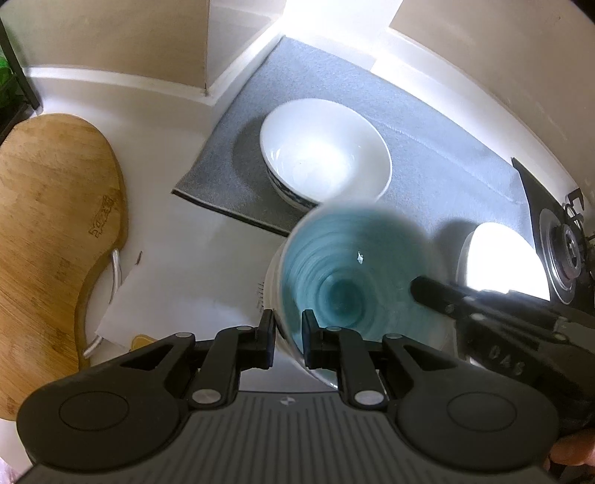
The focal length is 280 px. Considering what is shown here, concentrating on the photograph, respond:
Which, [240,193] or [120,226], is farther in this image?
[240,193]

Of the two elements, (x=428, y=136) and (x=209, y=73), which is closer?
(x=209, y=73)

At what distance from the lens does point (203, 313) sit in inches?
8.24

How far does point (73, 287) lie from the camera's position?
6.86 inches

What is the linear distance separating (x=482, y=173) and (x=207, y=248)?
0.40 m

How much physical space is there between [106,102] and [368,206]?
0.951 feet

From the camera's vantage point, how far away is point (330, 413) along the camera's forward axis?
54 millimetres

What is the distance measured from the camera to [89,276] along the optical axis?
18.4 cm

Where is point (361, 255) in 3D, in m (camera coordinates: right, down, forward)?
(0.047, 0.005, 0.188)

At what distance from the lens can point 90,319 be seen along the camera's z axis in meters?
0.18

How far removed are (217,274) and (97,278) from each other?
10.9cm

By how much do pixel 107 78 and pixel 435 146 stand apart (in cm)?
41.2

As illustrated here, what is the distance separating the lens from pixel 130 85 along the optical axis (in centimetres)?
20.3

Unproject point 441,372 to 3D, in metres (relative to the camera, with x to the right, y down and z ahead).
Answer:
(0.042, 0.035, 0.065)

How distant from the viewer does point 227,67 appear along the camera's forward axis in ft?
0.77

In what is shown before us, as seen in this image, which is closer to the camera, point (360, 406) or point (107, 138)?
point (360, 406)

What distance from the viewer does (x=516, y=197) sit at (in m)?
0.35
